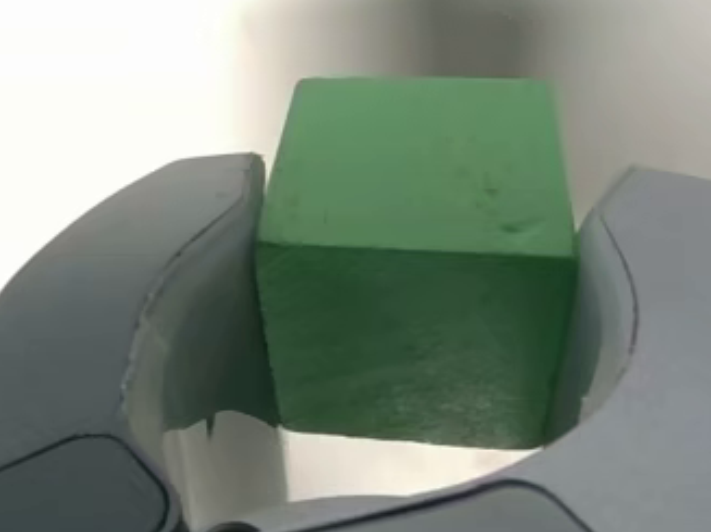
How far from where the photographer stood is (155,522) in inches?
2.62

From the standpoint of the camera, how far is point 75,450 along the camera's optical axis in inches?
2.83

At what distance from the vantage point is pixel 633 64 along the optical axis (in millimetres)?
237

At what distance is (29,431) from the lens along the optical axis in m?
0.074

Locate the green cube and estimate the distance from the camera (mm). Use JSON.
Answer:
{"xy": [418, 252], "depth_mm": 101}

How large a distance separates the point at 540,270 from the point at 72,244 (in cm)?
5.4

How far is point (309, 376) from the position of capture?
11.6 centimetres

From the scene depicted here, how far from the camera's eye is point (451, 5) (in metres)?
0.227

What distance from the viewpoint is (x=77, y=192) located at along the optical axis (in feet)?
0.887

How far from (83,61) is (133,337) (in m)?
0.181

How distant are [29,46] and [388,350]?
6.96 inches

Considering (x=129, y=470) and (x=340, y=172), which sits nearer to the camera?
(x=129, y=470)

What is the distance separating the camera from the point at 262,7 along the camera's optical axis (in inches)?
8.98

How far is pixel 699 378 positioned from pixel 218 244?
5.1 cm

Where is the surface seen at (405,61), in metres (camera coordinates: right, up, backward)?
(0.014, 0.057, -0.238)

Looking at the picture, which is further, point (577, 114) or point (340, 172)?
point (577, 114)

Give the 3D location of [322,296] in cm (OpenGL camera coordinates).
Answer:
(-0.4, -0.4, -10.7)

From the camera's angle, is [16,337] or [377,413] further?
[377,413]
